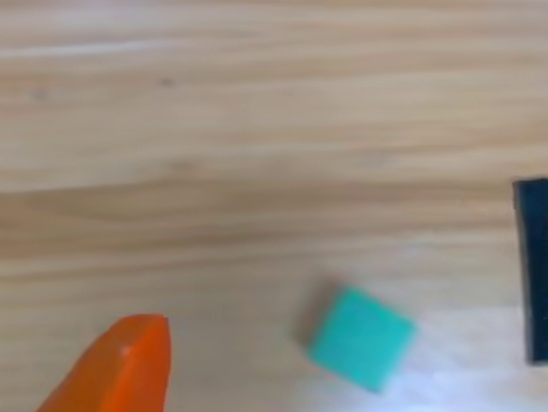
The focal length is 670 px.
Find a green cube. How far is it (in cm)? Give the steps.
Location: (361, 341)
Edge pixels: (324, 319), (399, 360)
Apparent span = √((399 − 324)² + (360 − 319)²) = 85 px
Physical span ≈ 4.2 cm
Distance from the camera = focal length × physical span / apparent span = 670 × 4.2 / 85 = 33.1 cm
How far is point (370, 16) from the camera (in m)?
0.37
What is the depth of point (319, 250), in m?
0.36
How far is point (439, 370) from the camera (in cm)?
36.6
